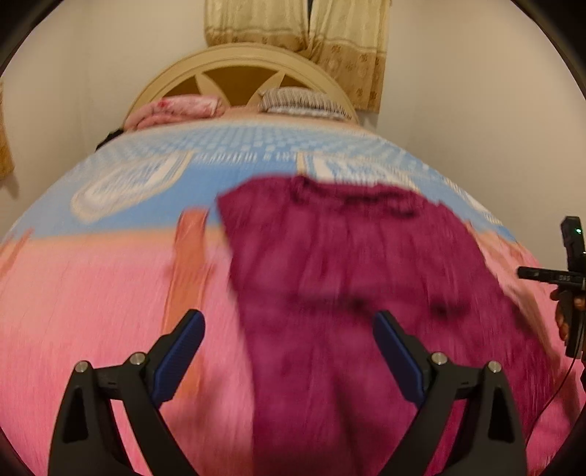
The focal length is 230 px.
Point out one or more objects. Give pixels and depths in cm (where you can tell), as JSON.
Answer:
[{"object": "blue printed bedspread", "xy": [146, 182], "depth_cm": 40.6}, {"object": "cream headboard", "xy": [238, 69], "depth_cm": 120.3}, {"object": "folded pink blanket", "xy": [175, 109], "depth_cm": 92.0}, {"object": "pink sheet", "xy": [73, 311]}, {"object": "magenta puffer jacket", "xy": [348, 293], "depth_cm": 19.2}]

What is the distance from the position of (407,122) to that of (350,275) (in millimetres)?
2204

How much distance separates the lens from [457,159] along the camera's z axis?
1.247 metres

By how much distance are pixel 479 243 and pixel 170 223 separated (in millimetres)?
603

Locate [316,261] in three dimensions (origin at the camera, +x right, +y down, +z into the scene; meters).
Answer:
(0.030, 0.013, 0.220)

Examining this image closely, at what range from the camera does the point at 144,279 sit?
0.730 feet

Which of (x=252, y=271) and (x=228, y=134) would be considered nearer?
(x=252, y=271)

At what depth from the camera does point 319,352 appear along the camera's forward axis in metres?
0.159

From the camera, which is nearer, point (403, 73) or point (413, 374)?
point (413, 374)

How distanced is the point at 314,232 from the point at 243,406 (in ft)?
0.620

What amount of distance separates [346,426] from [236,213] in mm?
249

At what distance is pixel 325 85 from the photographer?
1373mm

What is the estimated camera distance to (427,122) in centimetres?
146.2

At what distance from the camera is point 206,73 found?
1.168 m

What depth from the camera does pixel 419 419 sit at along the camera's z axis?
4.0 cm

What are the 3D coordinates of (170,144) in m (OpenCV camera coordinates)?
(-0.398, -0.357, 0.634)

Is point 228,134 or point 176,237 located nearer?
point 176,237

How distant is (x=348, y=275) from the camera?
0.208 metres
